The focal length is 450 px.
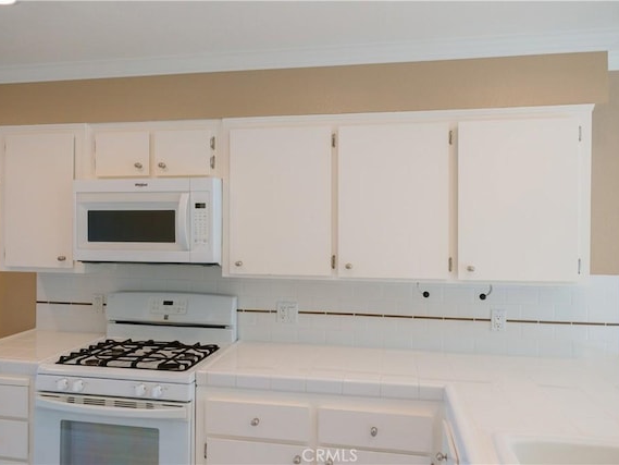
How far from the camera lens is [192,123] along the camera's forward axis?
89.6 inches

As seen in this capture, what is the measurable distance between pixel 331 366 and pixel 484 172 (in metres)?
1.10

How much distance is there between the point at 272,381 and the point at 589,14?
1.96 meters

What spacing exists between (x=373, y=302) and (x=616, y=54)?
167cm

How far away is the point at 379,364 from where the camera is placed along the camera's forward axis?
6.81ft

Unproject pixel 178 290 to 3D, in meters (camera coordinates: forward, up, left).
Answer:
(2.55, -0.33, 0.74)

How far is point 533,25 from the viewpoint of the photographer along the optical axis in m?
1.94

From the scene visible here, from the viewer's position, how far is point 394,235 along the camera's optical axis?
2.09 meters

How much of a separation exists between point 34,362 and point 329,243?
1.46m

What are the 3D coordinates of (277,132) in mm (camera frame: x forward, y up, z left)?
(2183, 482, 152)

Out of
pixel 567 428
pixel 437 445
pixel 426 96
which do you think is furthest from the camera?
pixel 426 96

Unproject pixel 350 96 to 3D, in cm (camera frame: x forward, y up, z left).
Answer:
(217, 65, -20)

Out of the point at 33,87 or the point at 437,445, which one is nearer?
the point at 437,445

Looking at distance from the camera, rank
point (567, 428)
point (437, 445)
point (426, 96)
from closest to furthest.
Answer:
point (567, 428)
point (437, 445)
point (426, 96)

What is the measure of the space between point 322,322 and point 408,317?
45 centimetres

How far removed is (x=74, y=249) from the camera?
2.28 metres

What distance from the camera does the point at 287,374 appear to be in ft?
6.26

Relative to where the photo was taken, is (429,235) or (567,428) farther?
(429,235)

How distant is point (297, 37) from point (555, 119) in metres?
1.19

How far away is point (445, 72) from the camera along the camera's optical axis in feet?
6.94

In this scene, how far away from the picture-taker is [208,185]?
214 cm

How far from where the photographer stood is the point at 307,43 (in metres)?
2.10

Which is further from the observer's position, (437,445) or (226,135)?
(226,135)
